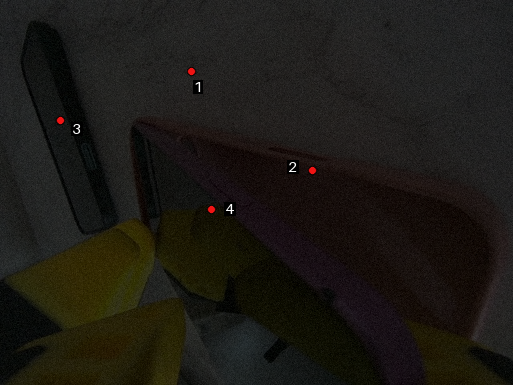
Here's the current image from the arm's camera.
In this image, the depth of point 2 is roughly 9 cm.
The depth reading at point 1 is 13 cm.
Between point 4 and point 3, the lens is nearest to point 4.
